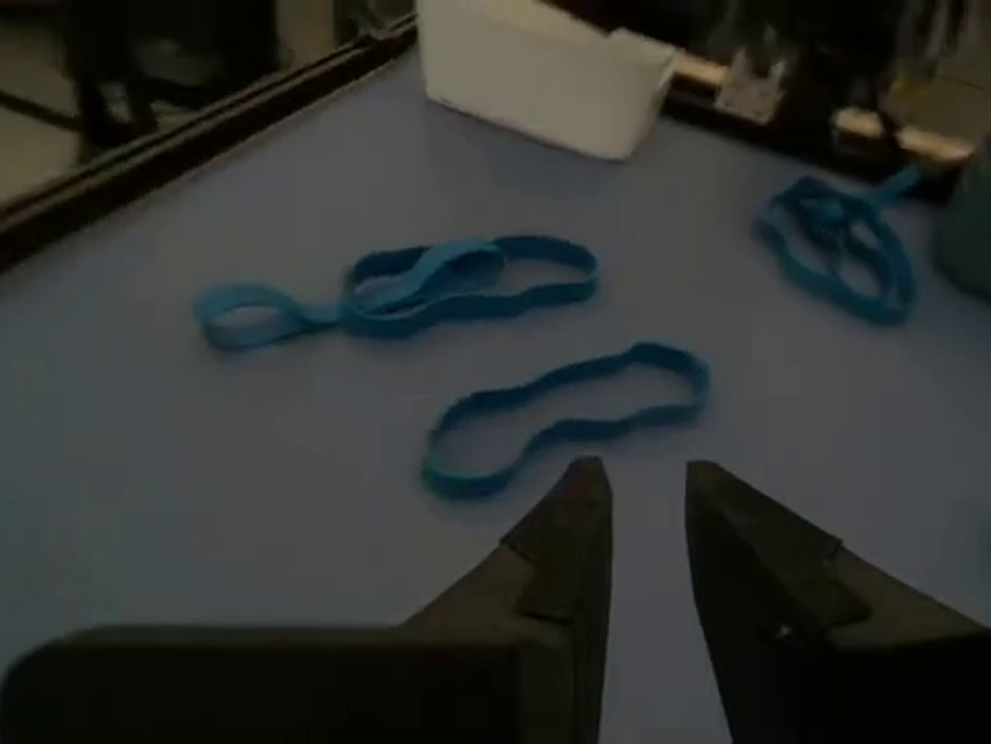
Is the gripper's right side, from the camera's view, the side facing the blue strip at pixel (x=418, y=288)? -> No.
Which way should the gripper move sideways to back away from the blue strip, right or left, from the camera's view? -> Right.
